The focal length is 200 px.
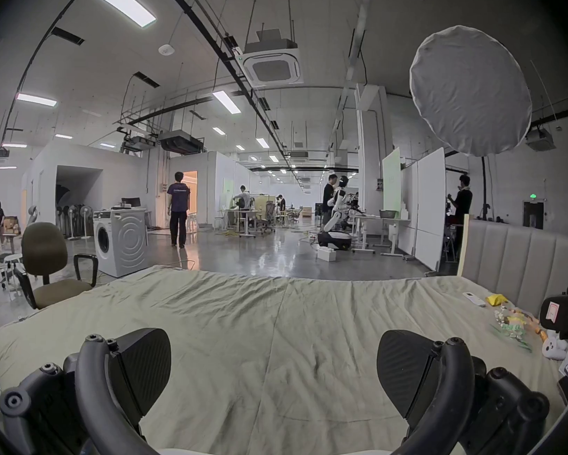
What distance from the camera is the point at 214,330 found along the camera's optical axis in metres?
0.515

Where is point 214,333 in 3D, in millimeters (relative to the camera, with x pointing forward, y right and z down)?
(499, -200, 307)

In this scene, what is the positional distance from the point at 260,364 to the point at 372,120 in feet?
22.584

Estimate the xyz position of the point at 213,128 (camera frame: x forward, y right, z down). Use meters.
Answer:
(6.907, -2.736, -3.945)

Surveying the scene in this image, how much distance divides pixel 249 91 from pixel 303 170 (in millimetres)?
3761

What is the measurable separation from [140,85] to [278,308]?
741.3 centimetres

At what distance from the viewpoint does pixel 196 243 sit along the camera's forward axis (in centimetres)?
452.6

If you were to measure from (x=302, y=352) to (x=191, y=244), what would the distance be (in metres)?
4.603

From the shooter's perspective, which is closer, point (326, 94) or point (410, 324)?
point (410, 324)

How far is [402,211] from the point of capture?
3.395m

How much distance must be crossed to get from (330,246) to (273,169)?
4548 millimetres

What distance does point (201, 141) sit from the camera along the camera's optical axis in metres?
6.894

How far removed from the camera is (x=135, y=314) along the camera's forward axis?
0.514 metres

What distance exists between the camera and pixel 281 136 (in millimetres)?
7830

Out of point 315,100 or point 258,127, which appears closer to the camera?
point 315,100

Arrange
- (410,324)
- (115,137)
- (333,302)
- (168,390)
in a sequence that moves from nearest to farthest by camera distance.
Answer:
1. (168,390)
2. (410,324)
3. (333,302)
4. (115,137)

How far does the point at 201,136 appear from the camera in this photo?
22.359 ft

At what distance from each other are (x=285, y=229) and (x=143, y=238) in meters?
5.003

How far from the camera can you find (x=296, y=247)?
4.370 m

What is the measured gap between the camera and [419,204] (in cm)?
294.3

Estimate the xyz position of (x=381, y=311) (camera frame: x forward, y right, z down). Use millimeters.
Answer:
(636, 366, 306)

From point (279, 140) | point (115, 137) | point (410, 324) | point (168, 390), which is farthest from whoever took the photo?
point (279, 140)

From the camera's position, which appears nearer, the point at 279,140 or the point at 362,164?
the point at 362,164
